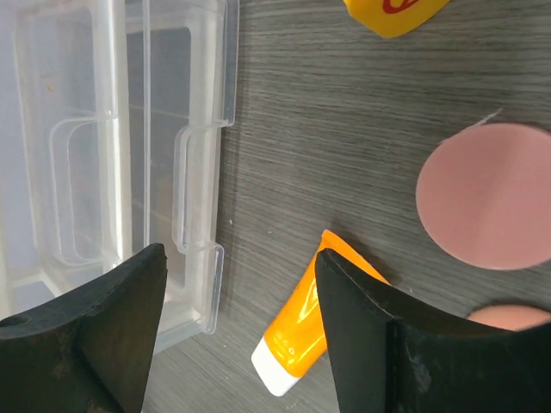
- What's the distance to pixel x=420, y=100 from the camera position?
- Roughly 168 mm.
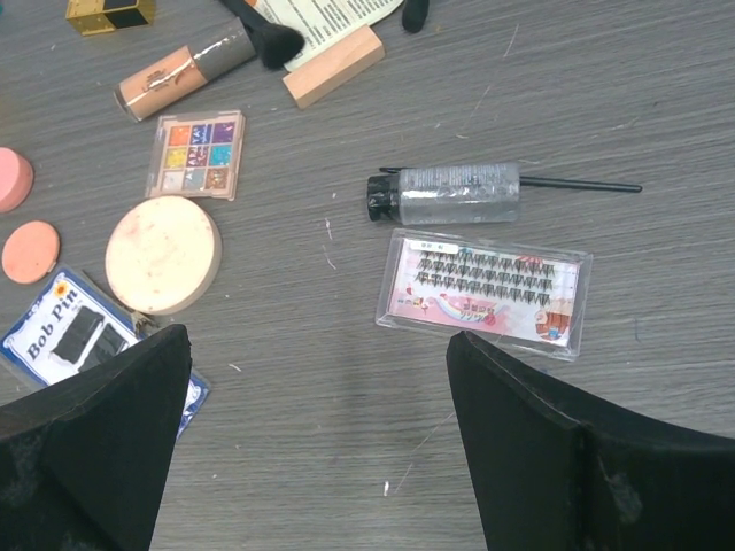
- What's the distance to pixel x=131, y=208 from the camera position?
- Roughly 378 mm.
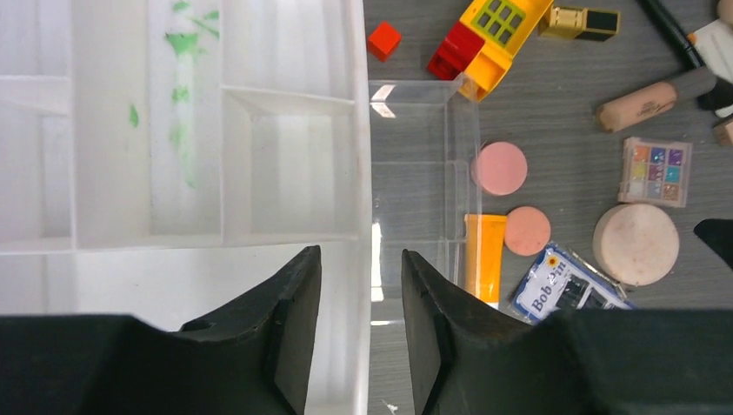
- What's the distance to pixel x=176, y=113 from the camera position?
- Roughly 186 mm.
